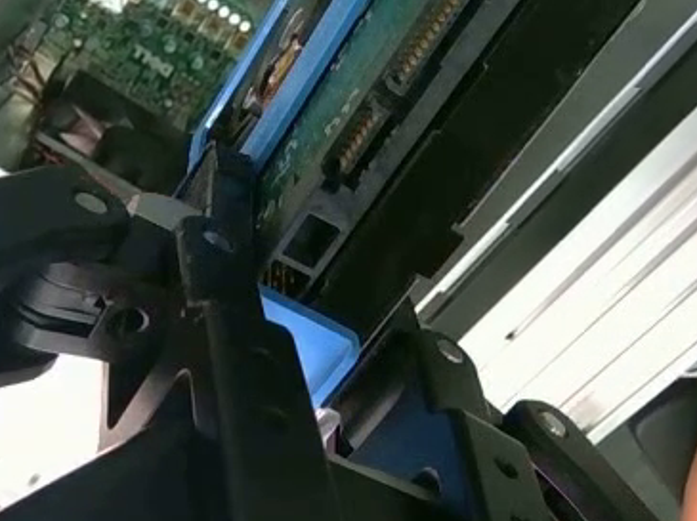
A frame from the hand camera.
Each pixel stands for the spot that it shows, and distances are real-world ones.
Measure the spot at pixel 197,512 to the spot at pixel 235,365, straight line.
About 19 mm
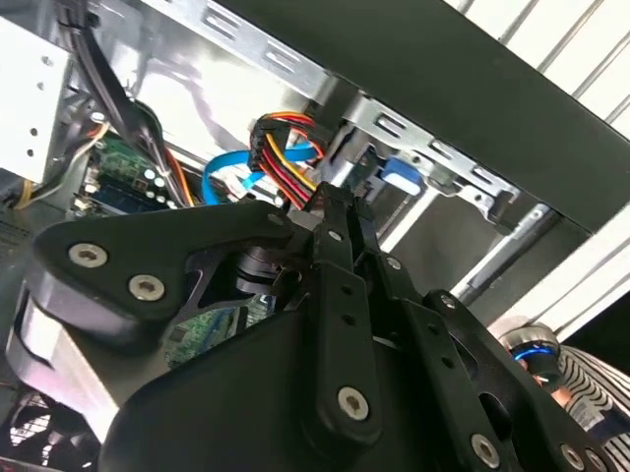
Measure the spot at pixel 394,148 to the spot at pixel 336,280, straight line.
About 89 mm
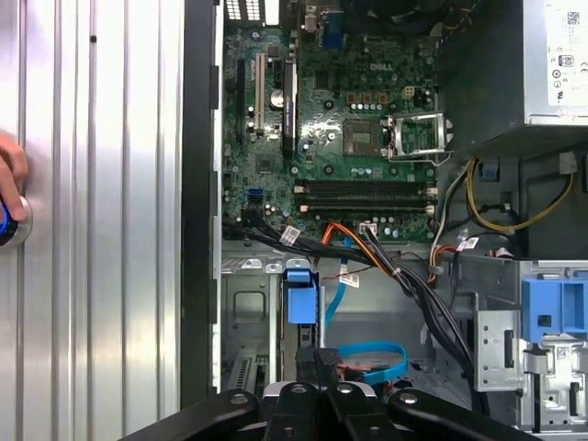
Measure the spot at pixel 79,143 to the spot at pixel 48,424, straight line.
About 323 mm
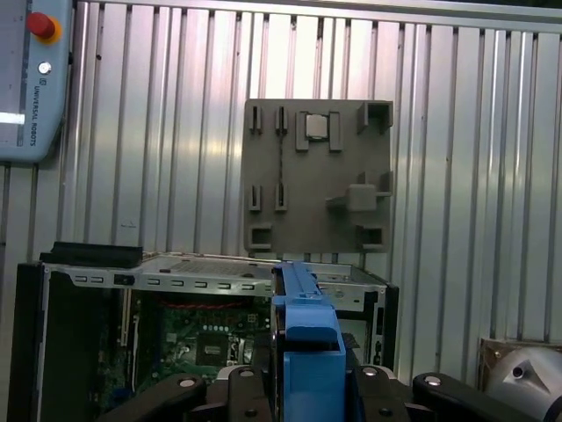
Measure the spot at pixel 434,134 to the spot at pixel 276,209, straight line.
About 257 mm
